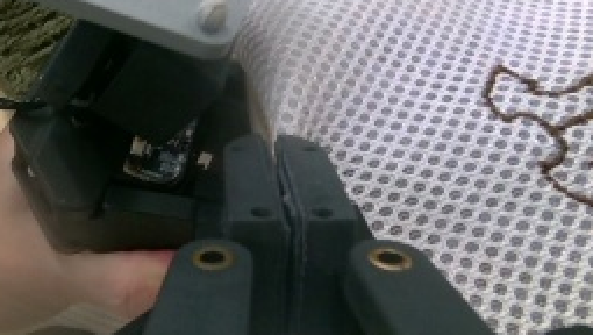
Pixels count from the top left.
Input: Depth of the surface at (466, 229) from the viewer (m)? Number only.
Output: 0.140
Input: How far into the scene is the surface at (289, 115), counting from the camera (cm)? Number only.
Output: 14.6
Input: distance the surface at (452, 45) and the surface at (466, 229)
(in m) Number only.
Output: 0.071
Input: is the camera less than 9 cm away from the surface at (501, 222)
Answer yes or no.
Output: no
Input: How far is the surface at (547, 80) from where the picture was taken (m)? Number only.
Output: 0.174
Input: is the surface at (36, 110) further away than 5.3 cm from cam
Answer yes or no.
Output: yes
